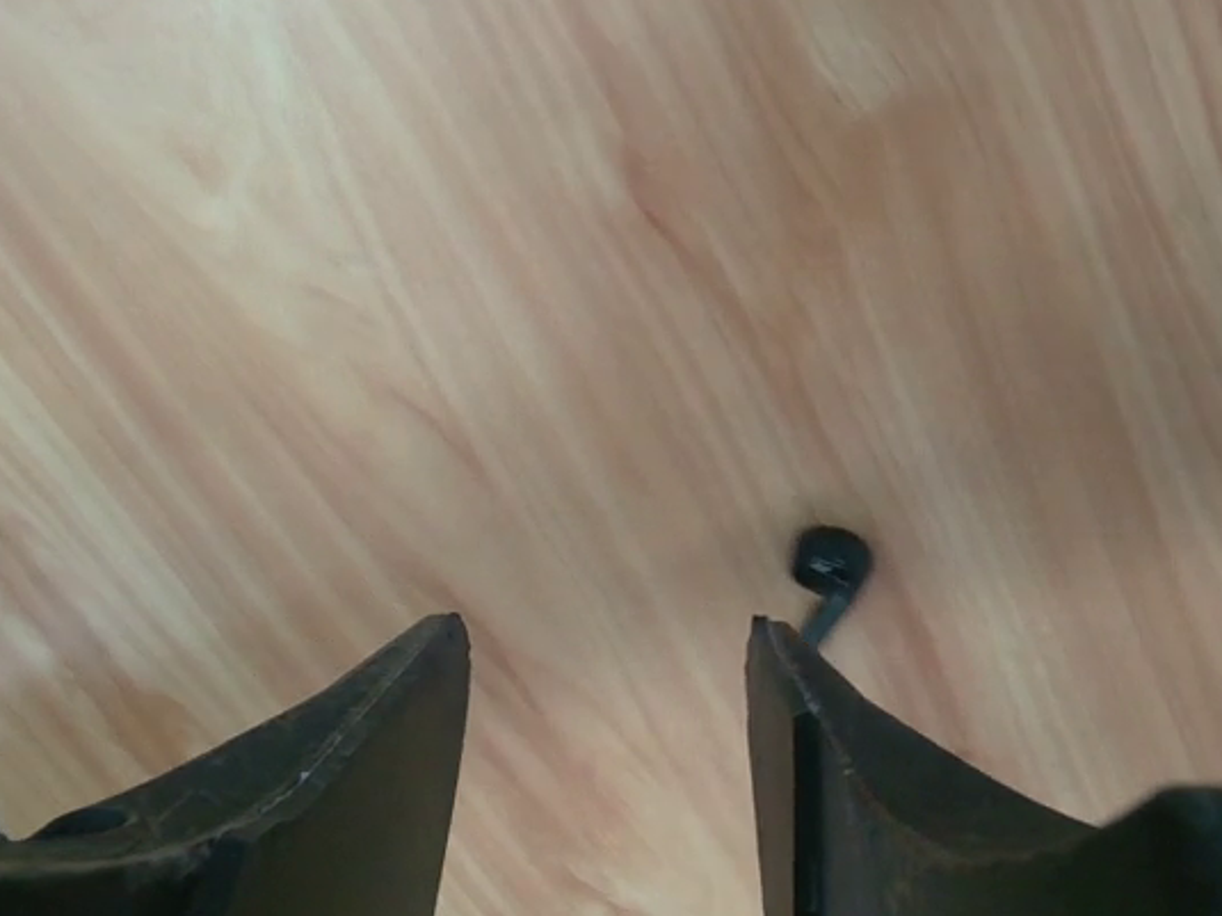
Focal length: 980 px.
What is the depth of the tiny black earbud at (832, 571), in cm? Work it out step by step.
Physical size ≈ 2.2 cm
Edges: (832, 526), (832, 627)
Size in pixels = 627 − 526 = 101 px
Depth = focal length × physical size / size in pixels = 980 × 2.2 / 101 = 21.3 cm
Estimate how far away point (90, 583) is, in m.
0.246
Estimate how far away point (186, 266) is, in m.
0.211
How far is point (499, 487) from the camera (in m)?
0.223
